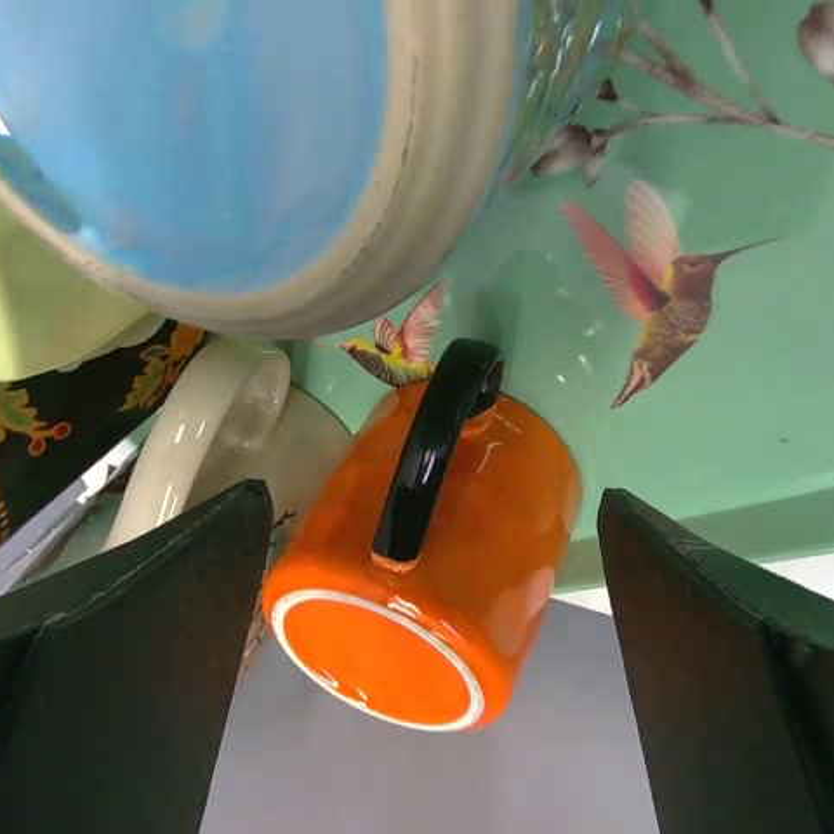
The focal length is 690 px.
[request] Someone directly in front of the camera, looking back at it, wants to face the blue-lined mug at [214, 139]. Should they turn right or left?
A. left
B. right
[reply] B
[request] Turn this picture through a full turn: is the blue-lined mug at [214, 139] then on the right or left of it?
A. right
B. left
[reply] B
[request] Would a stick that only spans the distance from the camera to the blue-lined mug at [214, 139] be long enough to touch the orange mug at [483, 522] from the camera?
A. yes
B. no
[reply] B
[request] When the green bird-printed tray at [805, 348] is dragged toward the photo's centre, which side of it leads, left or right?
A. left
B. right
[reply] A
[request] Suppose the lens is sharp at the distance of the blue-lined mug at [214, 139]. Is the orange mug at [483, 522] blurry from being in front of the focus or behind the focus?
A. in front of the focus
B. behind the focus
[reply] B
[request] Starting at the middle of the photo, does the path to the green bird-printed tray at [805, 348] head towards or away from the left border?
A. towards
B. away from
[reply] B
